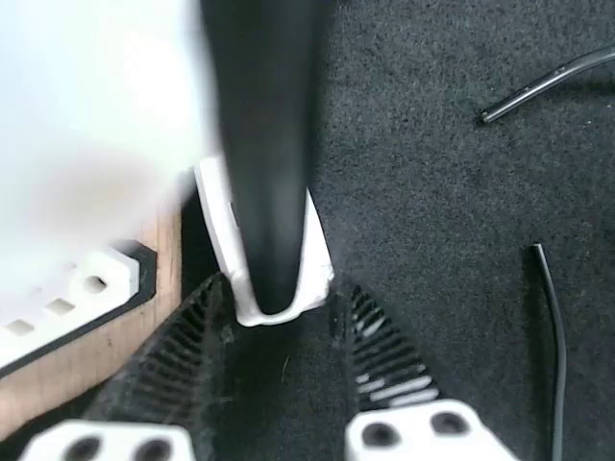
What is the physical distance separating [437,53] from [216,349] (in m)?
0.112

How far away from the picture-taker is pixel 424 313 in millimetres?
146

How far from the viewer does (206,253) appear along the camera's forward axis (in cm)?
13.4

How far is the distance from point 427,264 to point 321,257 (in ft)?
0.129

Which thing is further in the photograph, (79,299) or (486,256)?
(486,256)

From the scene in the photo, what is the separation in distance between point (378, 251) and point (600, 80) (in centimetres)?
9.7

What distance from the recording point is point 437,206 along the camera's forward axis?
0.472ft

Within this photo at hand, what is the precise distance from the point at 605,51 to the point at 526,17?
3.2 cm

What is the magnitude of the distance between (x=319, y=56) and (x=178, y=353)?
0.094 metres

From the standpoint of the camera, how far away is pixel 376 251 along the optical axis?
0.466 feet

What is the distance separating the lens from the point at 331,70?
0.135 m

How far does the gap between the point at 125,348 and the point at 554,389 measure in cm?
14.7

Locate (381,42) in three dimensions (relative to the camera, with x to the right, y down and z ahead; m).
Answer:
(0.025, -0.057, 0.137)

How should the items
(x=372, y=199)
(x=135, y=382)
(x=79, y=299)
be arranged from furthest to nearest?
1. (x=372, y=199)
2. (x=79, y=299)
3. (x=135, y=382)

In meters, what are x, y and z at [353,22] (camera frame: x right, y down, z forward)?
(0.016, -0.062, 0.135)

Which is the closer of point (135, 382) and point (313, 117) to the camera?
point (135, 382)

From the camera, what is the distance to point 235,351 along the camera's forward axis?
0.138 metres

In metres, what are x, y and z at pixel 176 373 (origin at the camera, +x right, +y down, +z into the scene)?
(-0.026, 0.031, 0.090)

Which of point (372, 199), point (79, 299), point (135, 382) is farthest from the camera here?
point (372, 199)

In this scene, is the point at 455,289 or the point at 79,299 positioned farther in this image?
the point at 455,289

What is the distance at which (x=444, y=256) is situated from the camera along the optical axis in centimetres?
14.6

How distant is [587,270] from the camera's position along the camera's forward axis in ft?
0.507

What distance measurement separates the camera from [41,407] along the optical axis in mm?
131
